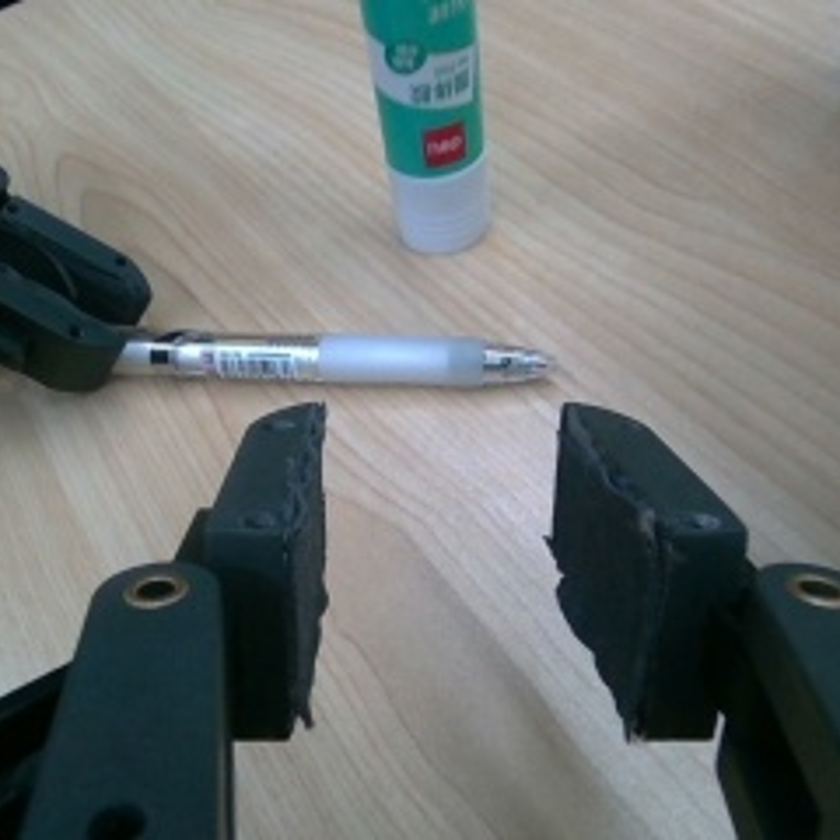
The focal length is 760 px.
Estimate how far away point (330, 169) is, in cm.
23.6
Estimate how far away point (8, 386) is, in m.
0.203
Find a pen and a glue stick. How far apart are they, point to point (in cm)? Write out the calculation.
Pen: pixel (341, 358), depth ≈ 17.9 cm
Glue stick: pixel (428, 120), depth ≈ 17.3 cm
Gap in the image plane ≈ 5.8 cm
Depth gap = 17.9 - 17.3 = 0.6 cm
Distance = √(gap in the image plane² + depth gap²) = √(5.8² + 0.6²) = 5.8 cm
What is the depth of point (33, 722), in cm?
6.4
